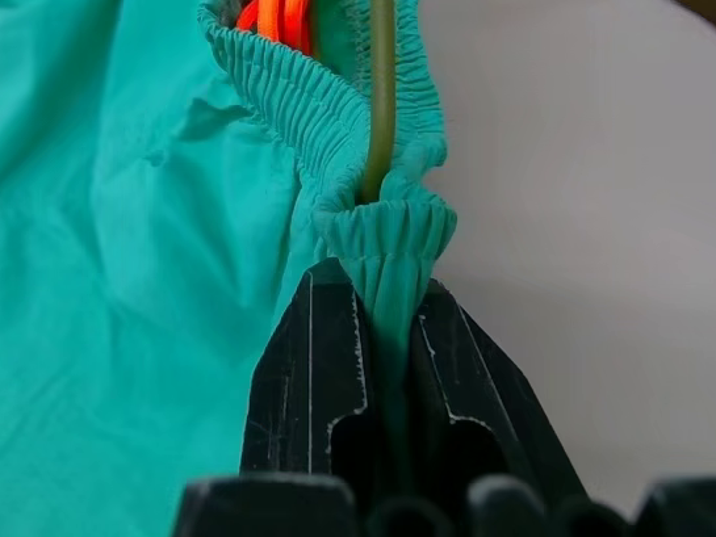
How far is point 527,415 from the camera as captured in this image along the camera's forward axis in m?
0.07

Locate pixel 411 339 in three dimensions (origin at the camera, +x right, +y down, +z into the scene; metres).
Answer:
(0.007, 0.009, 0.071)

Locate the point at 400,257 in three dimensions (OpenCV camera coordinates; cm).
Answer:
(0.6, -0.2, 7.1)

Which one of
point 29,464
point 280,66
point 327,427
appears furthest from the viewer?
point 29,464

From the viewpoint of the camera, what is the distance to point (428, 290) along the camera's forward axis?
0.07 metres

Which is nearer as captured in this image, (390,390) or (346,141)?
(390,390)

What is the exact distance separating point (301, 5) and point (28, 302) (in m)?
0.13

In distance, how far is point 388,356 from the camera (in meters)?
0.07

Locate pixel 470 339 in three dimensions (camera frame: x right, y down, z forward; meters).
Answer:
(0.015, 0.009, 0.070)

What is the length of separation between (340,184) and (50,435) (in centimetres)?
13.0

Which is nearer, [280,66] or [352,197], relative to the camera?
[352,197]

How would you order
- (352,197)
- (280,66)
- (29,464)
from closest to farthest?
(352,197), (280,66), (29,464)

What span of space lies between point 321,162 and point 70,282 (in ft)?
0.36

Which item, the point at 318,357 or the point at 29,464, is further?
the point at 29,464

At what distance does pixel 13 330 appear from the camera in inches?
6.43

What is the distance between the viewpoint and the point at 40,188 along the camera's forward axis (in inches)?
7.04

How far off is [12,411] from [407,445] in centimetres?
14.2

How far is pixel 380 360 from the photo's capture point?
0.07 metres

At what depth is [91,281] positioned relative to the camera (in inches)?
6.45

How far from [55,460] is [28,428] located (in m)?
0.01

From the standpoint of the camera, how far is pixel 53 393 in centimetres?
15.6

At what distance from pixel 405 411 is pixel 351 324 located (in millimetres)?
14

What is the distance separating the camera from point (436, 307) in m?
0.07
